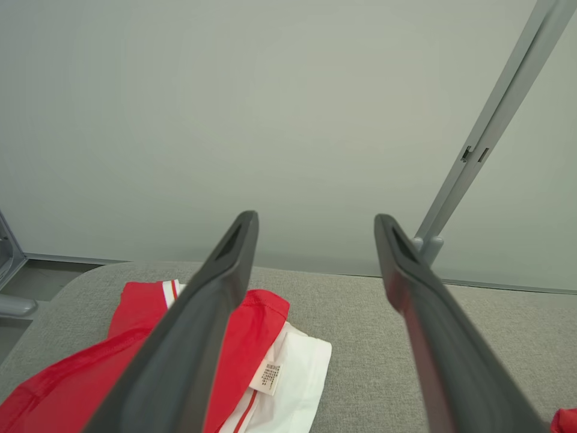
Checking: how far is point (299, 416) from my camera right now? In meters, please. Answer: 0.226
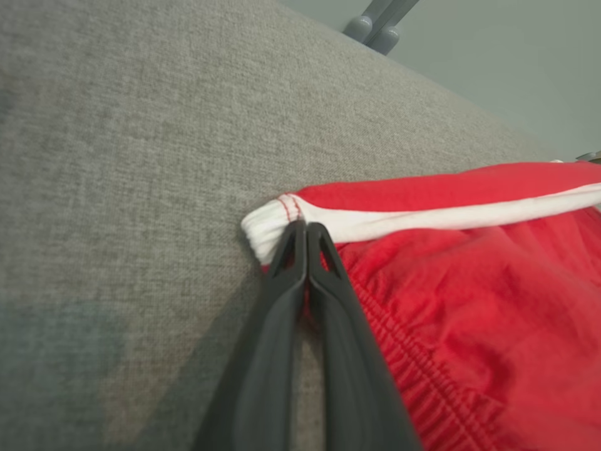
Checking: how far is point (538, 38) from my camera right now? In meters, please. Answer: 0.449
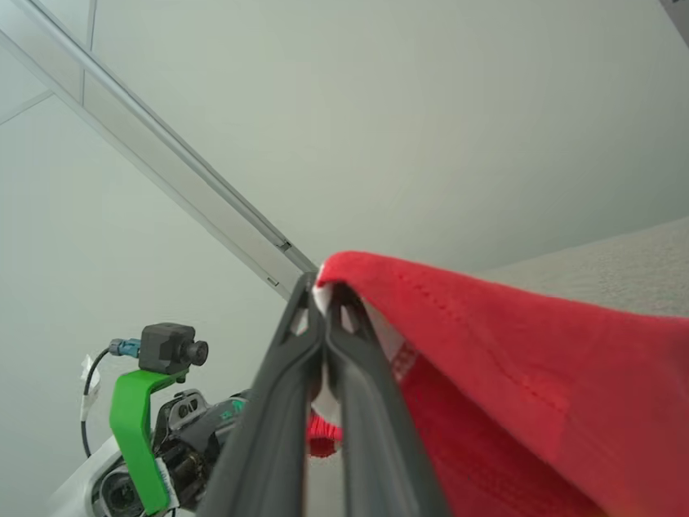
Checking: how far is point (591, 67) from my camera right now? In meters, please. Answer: 0.510
